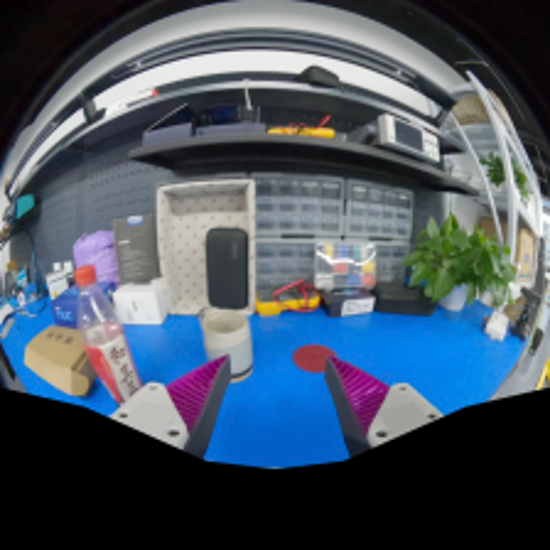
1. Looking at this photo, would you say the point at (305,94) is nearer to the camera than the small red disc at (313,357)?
no
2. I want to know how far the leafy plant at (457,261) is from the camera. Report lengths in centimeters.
43.0 centimeters
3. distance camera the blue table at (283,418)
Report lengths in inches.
10.1 inches
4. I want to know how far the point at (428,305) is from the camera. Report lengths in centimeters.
50.8 centimeters
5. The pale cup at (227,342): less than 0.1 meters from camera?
no
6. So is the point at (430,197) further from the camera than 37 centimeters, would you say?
yes
